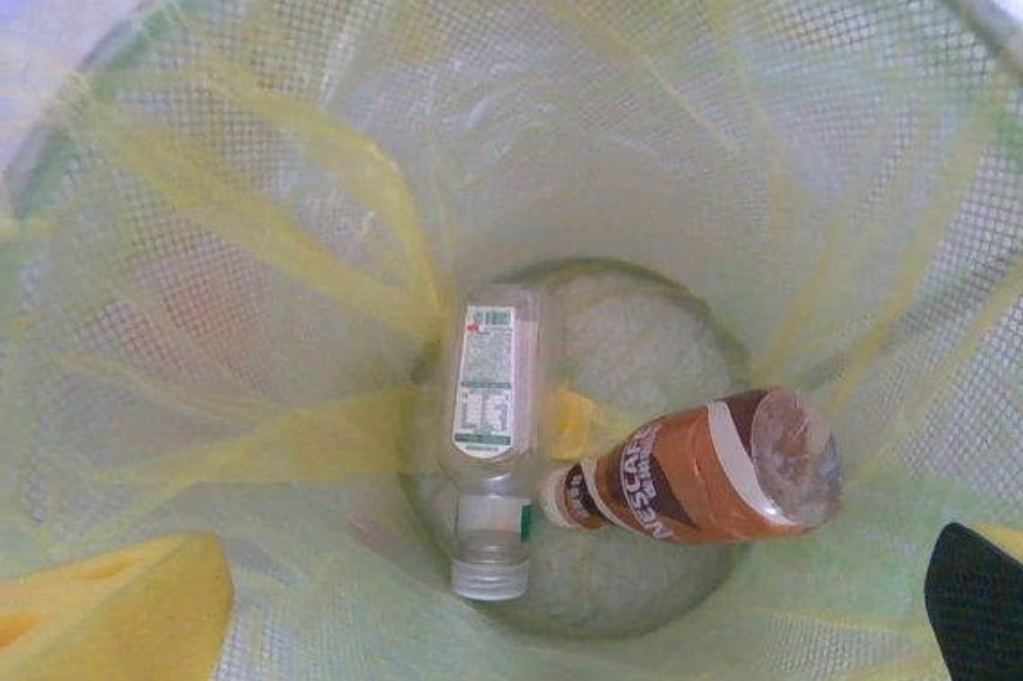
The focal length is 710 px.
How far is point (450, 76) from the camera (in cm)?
25.2
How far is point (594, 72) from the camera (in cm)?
26.1
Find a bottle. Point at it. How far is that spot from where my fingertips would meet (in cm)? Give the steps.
Where the fingertips would meet: at (578, 565), depth ≈ 9.3 cm
Bottle: at (500, 354), depth ≈ 36.4 cm
Ahead = object depth - fingertip depth = 36.4 - 9.3 = 27.1 cm
Right of the fingertips ≈ -3.6 cm
Down from the fingertips ≈ -0.6 cm
Straight-line distance = sqrt(ahead^2 + right^2 + down^2) = sqrt(27.1^2 + (-3.6)^2 + (-0.6)^2) = 27.3 cm
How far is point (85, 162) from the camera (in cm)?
17.5
